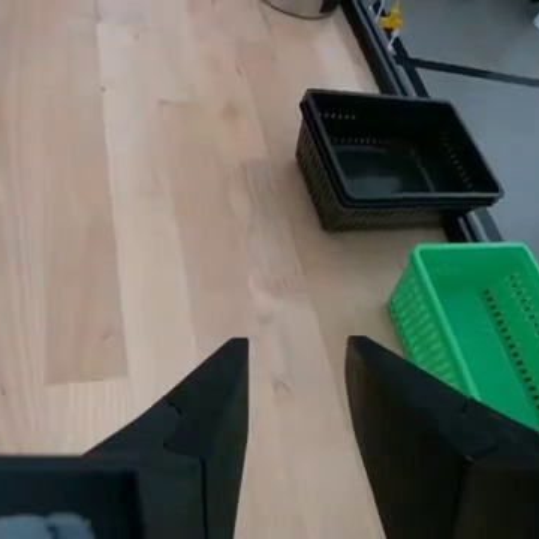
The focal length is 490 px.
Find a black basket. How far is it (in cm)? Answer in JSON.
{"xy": [394, 169], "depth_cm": 46.3}
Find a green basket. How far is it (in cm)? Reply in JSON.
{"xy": [488, 336], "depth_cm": 38.9}
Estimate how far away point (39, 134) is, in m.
0.37
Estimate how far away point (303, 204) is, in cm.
41.9
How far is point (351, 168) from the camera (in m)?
0.45
